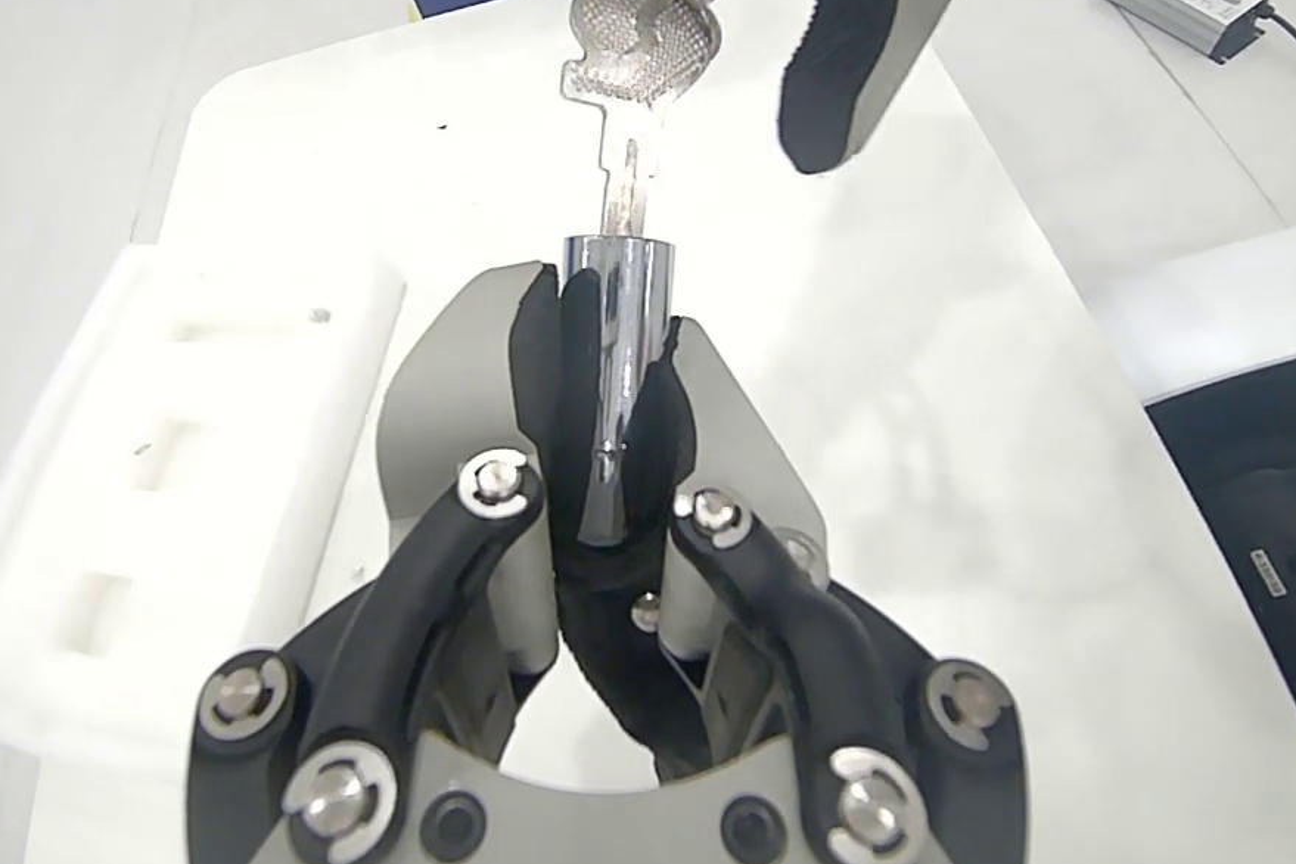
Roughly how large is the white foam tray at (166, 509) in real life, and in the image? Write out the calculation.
Real size: about 29.0 cm
Edge pixels: (54, 758), (278, 261)
Size in the image = sqrt((278 - 54)^2 + (758 - 261)^2) = 545 px
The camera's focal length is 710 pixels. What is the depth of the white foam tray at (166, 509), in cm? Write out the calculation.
Depth = focal length * real size / size in the image = 710 * 29.0 / 545 = 37.8 cm
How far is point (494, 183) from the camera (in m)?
0.507
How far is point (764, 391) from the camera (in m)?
0.390
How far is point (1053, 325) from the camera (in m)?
0.376
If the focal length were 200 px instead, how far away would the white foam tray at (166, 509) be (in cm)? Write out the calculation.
Depth = focal length * real size / size in the image = 200 * 29.0 / 545 = 10.6 cm
